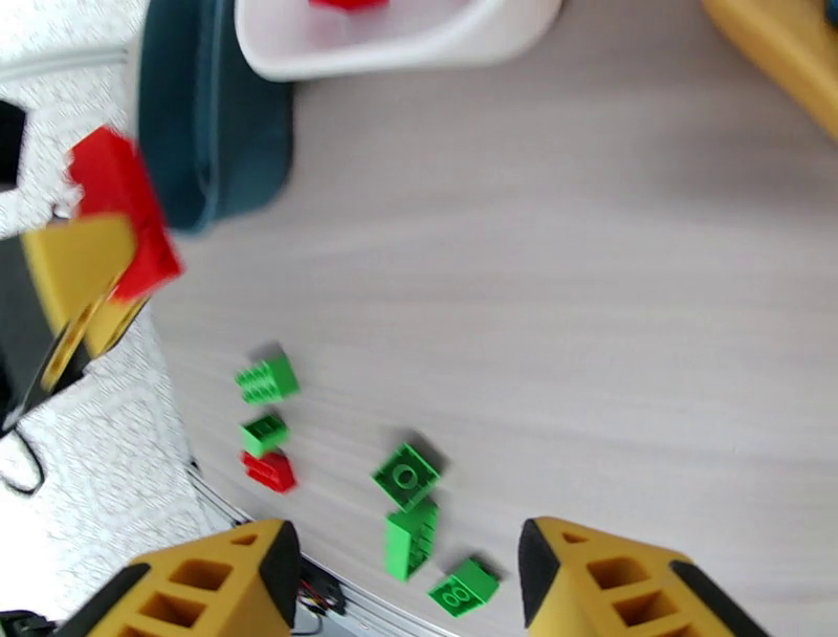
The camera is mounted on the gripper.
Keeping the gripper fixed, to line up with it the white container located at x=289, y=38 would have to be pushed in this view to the right.
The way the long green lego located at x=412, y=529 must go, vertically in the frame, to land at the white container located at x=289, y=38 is up.
